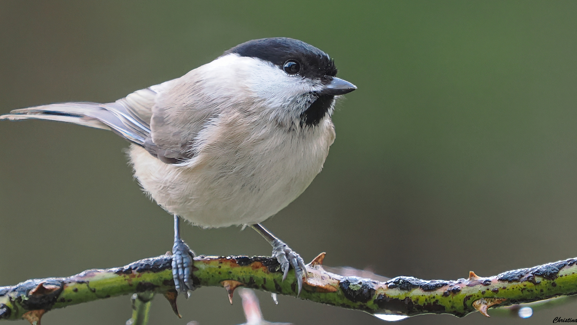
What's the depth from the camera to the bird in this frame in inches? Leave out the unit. 8.8
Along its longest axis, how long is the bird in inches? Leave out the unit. 4.3
